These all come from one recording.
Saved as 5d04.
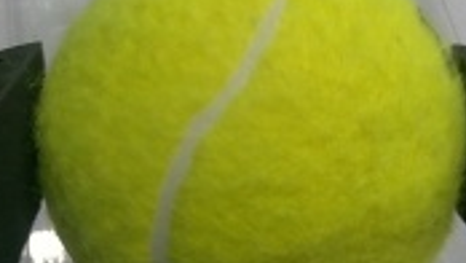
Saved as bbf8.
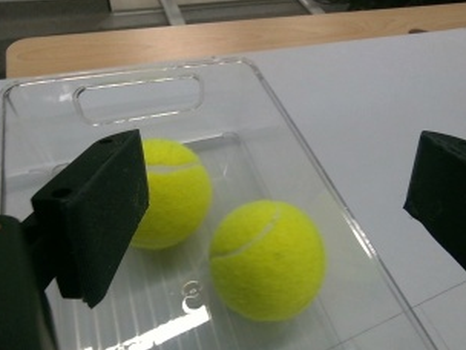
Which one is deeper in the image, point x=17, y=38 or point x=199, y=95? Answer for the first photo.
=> Point x=17, y=38.
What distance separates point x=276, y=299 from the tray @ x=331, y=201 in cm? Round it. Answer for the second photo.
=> 6 centimetres.
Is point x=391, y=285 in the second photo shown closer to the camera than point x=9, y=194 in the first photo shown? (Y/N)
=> N.
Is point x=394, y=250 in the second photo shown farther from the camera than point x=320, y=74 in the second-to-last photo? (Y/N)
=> Y.
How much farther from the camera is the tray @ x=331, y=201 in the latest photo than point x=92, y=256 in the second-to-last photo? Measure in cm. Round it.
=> 9 centimetres.
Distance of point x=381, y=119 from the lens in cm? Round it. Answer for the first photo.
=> 8 centimetres.
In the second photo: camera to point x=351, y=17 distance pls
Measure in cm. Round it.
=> 50 centimetres.
